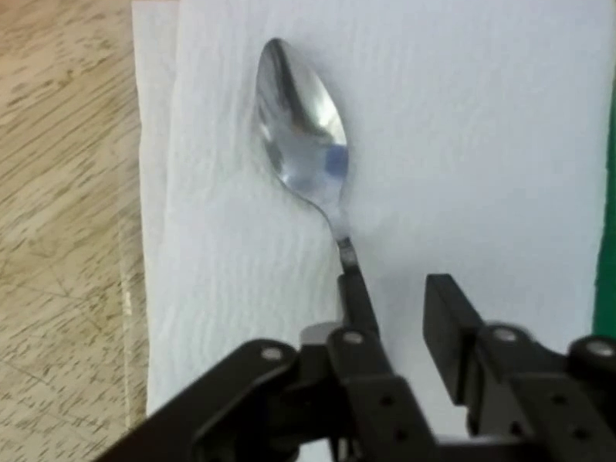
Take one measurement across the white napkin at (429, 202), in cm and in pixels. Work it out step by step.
True span ≈ 15.5 cm
Edge pixels: (141, 179), (602, 217)
Apparent span = sqrt((602 - 141)^2 + (217 - 179)^2) = 463 px
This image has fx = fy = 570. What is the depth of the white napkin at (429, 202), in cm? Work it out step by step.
Distance from the camera = focal length * true span / apparent span = 570 * 15.5 / 463 = 19.1 cm
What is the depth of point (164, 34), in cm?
19.0
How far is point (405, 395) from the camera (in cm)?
9.9
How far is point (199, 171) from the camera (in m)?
0.185
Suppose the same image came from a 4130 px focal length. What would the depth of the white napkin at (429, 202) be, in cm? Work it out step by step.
Distance from the camera = focal length * true span / apparent span = 4130 * 15.5 / 463 = 138.3 cm
